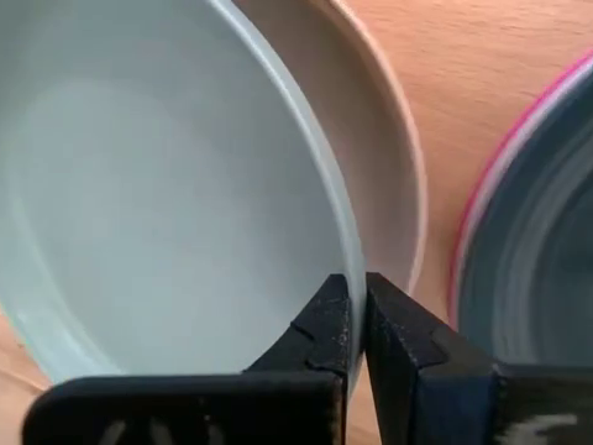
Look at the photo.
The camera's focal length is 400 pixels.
sensor-to-surface at (x=219, y=228) distance (mm)	137
the beige plate located at (x=391, y=162) to the surface at (x=498, y=105) dist (mm)	45
proximity winner the surface at (x=267, y=310) vs the surface at (x=84, y=177)	surface at (x=267, y=310)
the surface at (x=589, y=202) z distance from camera (mm)	137
